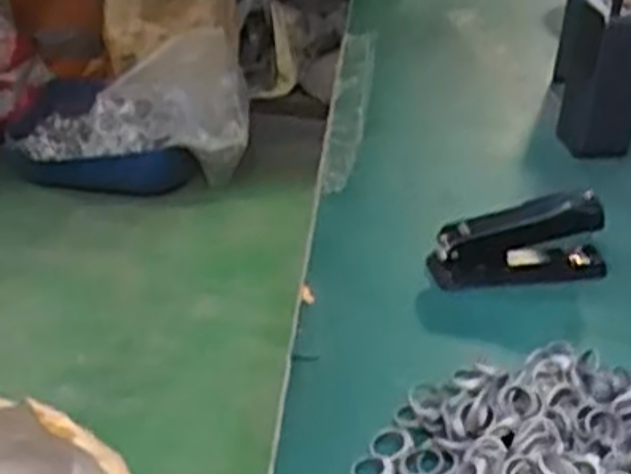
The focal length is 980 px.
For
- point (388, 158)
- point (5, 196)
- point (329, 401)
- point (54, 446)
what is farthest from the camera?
point (5, 196)

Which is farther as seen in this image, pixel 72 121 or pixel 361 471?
pixel 72 121

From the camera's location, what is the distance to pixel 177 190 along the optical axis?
216.1 cm

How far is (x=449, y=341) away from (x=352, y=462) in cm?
12.9

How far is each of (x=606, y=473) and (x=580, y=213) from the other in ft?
0.863

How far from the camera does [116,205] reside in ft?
6.875

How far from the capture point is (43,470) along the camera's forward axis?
2.062 feet

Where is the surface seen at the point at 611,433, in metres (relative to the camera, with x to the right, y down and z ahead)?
(0.155, 0.103, 0.507)

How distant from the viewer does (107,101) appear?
215.5 cm

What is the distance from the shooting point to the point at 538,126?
89.2cm

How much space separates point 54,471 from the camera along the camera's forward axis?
24.80 inches

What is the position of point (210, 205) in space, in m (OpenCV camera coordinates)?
(-0.223, -0.066, 2.097)

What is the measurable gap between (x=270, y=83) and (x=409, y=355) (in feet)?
6.345

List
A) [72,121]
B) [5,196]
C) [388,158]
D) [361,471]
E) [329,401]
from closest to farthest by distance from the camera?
[361,471] < [329,401] < [388,158] < [5,196] < [72,121]

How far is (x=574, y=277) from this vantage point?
683 millimetres

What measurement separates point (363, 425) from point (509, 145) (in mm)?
411

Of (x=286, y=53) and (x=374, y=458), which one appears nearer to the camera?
(x=374, y=458)

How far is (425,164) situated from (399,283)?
0.186 meters

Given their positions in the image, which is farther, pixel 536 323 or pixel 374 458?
pixel 536 323

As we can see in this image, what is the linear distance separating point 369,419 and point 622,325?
0.209 metres

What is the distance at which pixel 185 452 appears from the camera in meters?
1.653

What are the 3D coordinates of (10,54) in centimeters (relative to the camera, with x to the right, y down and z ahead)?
(-72.9, -43.6, 237.8)

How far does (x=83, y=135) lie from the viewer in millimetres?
2358
